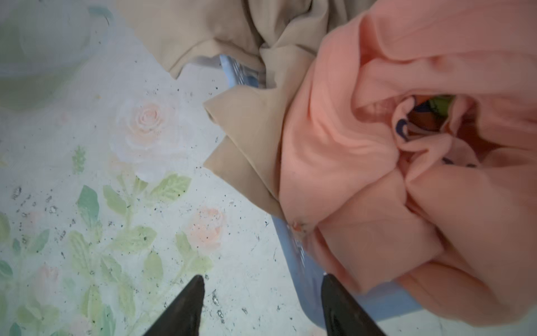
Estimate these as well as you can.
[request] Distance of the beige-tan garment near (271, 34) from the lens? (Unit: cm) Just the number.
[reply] 14
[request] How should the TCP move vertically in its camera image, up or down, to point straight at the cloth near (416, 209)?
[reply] up
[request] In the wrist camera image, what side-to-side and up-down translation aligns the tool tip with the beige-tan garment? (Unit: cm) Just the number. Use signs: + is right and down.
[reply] 1, -11
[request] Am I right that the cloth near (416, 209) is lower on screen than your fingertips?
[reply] no
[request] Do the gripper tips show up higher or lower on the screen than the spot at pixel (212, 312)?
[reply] higher
